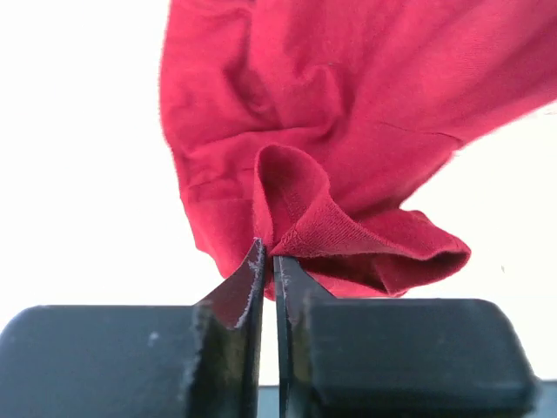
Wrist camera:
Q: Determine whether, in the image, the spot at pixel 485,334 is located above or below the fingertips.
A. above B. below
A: B. below
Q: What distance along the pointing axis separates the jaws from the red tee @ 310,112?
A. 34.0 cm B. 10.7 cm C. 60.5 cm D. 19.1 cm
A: B. 10.7 cm
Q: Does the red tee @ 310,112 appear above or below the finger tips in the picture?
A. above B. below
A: A. above
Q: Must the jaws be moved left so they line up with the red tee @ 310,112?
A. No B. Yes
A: A. No
